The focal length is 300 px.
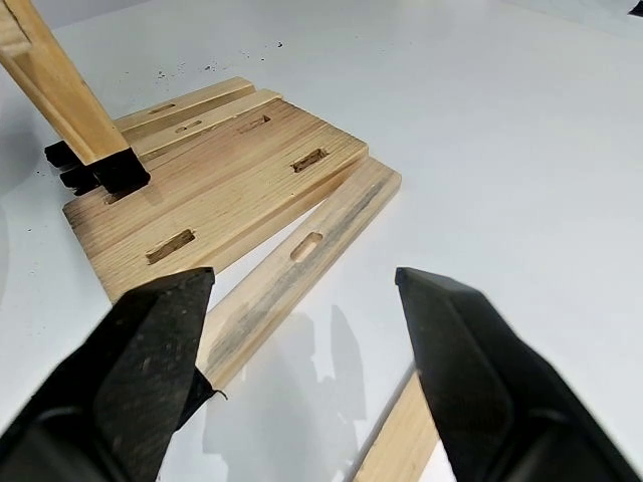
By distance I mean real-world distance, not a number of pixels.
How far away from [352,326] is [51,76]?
234 millimetres

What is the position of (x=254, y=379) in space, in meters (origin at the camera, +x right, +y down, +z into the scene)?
(-0.035, 0.068, 0.170)

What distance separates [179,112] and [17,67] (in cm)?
15.7

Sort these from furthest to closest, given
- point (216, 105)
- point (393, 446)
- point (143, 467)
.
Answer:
1. point (216, 105)
2. point (393, 446)
3. point (143, 467)

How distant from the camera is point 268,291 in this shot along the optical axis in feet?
0.63

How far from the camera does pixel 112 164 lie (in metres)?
0.23

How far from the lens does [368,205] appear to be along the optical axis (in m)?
0.23

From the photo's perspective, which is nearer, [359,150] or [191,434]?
[191,434]

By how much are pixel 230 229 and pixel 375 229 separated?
105mm

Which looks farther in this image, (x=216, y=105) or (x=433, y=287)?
(x=216, y=105)

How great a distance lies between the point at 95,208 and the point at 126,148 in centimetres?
5.2

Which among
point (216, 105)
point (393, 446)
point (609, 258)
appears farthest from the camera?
point (216, 105)

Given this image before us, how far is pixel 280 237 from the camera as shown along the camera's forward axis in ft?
0.73

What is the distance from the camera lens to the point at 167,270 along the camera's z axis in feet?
0.63

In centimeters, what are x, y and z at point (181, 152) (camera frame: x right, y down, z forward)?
(-11.7, -9.1, 26.4)

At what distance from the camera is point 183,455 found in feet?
0.49

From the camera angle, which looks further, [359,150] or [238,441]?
[359,150]

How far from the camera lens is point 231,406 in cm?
16.2

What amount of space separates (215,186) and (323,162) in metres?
0.09

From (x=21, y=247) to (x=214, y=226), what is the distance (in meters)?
0.17

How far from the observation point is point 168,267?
0.19m

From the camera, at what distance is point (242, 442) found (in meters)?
0.15

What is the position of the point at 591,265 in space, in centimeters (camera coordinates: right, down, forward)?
(17.9, 0.6, 19.9)
